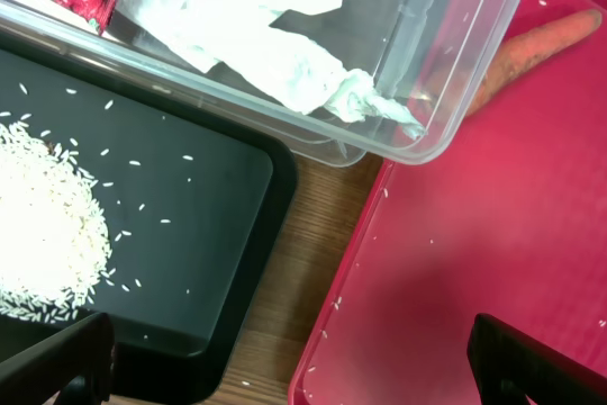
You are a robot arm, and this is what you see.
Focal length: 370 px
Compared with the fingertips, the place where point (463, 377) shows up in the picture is lower.
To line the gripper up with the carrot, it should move 0.160 m right and 0.059 m up.
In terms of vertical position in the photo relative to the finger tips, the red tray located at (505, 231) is further up.
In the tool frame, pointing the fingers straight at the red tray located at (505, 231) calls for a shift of 0.174 m right and 0.080 m down.
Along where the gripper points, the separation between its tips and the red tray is 0.190 m.
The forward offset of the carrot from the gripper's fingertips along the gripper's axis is 0.196 m.
